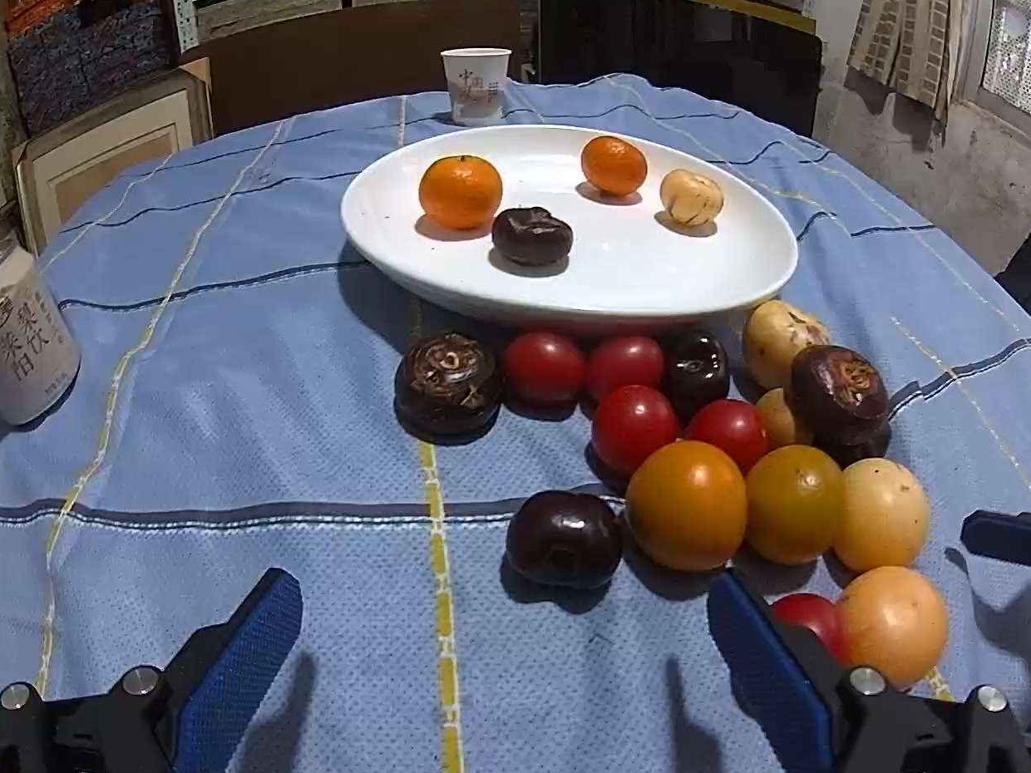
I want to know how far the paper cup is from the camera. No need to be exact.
Around 0.43 m.

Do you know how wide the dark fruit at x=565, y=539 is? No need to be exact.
Somewhere near 0.03 m.

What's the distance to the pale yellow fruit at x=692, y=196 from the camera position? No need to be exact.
Its depth is about 0.27 m.

